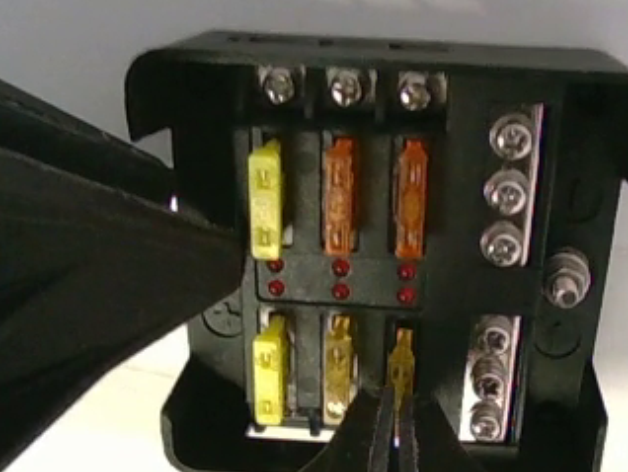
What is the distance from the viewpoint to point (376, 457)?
10.2cm

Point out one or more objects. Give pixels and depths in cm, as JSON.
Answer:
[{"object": "amber fuse", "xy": [403, 354], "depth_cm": 15.3}]

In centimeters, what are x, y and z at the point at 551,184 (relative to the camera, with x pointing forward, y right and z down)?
(13.7, 4.3, -0.9)

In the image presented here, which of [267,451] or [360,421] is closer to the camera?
[360,421]

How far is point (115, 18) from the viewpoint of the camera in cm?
16.3

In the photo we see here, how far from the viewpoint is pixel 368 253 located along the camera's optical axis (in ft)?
0.484

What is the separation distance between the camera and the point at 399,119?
0.142 m

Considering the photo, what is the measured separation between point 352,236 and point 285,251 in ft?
0.045

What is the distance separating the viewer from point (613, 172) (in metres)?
0.143

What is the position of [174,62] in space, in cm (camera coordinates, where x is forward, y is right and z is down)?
(14.0, -2.3, -2.9)

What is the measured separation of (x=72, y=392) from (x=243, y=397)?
0.049 meters

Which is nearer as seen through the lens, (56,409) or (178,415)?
(56,409)

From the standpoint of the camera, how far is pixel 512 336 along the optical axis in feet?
0.496

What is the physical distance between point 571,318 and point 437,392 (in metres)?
0.031

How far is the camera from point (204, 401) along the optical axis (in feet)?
0.550

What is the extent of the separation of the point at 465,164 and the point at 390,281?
2.6 cm

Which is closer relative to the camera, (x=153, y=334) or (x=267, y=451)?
(x=153, y=334)

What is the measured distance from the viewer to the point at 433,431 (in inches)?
4.42
